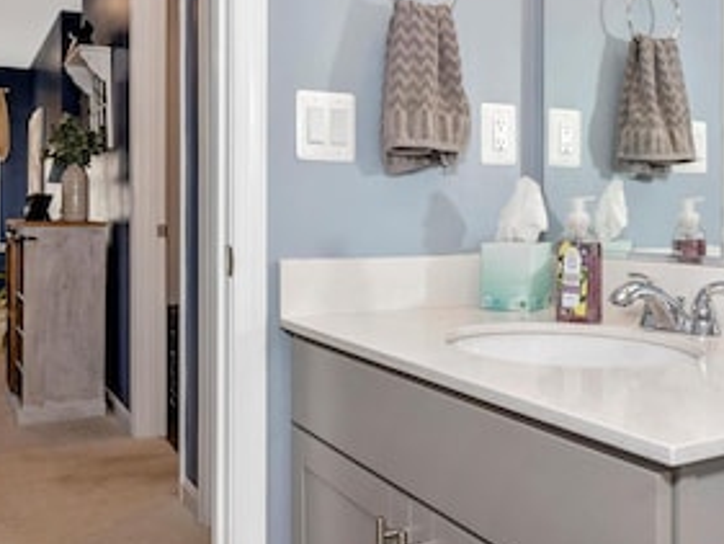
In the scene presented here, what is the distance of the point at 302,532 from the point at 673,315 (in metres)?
0.74

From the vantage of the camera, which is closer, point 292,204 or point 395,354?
point 395,354

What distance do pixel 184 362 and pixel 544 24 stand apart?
202 centimetres

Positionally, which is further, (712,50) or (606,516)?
(712,50)

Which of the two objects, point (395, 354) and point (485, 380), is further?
point (395, 354)

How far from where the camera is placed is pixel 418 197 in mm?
1723

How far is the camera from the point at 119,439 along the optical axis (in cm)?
390

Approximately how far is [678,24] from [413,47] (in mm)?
505

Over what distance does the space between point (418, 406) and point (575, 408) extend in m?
0.34

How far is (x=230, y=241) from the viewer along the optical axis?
1554mm

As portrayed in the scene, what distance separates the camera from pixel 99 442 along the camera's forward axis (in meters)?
3.86

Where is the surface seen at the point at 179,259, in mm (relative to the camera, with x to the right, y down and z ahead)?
(-751, -65, 3721)

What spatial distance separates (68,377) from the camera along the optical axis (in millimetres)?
4303

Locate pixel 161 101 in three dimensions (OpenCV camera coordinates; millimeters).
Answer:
(-867, -757, 3850)

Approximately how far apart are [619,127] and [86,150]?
11.3ft

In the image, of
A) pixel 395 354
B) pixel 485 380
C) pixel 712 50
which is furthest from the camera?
pixel 712 50

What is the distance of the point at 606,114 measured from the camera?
1708 millimetres

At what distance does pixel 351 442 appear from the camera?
53.8 inches

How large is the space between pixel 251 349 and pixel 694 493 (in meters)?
0.96

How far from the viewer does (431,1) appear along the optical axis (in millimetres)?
1697

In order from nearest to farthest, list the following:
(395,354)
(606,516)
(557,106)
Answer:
(606,516) < (395,354) < (557,106)

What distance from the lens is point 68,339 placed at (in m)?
4.30

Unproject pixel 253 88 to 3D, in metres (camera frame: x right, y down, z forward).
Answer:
(-0.19, -0.33, 1.54)
